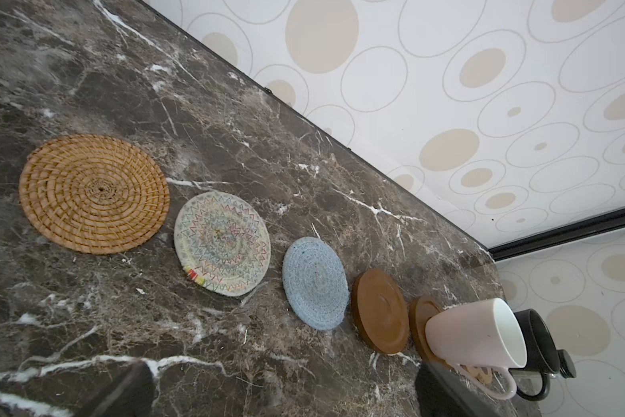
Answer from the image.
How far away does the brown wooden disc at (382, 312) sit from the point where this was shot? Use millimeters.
It's roughly 381 millimeters from the lens.
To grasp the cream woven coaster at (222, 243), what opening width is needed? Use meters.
Approximately 0.106 meters.
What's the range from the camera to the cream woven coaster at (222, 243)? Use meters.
Its depth is about 0.277 meters.
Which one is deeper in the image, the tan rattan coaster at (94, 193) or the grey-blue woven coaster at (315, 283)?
It's the grey-blue woven coaster.
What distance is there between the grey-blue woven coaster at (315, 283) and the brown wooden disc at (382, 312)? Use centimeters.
It's about 12.4 centimeters.
